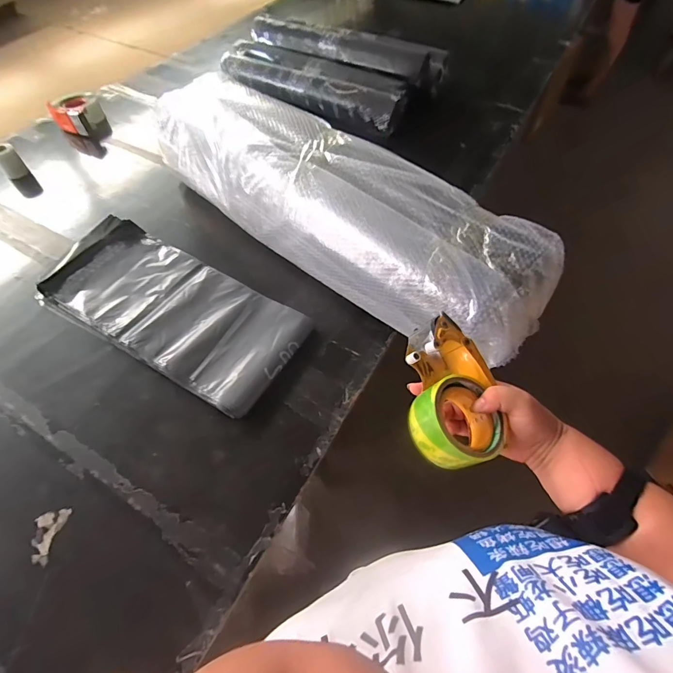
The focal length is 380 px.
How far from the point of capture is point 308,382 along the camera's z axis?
63.8cm

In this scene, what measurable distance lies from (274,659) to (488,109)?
1420mm

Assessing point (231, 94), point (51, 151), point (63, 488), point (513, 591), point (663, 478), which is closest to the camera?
point (513, 591)

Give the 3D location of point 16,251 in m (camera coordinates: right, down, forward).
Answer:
(-0.687, -0.182, 0.805)

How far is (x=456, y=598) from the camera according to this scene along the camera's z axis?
23.5cm

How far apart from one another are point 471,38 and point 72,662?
2.317 meters

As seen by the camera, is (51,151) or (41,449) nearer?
(41,449)

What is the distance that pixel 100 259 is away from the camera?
0.756 meters

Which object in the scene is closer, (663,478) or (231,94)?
(231,94)

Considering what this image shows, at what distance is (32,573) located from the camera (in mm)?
486

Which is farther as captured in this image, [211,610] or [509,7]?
[509,7]

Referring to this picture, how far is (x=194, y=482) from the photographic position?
546 millimetres

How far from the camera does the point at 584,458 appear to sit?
0.376 metres

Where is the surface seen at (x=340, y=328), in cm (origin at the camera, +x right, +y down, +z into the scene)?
(0.7, -1.6, 69.9)

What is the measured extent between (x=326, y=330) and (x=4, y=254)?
71.2 centimetres

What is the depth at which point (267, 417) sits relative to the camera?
1.962 feet

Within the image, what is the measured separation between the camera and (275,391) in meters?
0.625

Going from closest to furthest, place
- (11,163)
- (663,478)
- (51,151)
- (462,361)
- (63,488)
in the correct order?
1. (462,361)
2. (63,488)
3. (11,163)
4. (51,151)
5. (663,478)

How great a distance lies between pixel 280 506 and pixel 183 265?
490 millimetres

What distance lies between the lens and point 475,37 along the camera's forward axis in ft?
5.487

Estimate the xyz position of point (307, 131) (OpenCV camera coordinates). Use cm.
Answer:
(-5.4, -37.6, 68.8)

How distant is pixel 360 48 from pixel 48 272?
1026 millimetres

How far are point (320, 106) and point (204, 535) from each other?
3.697 feet
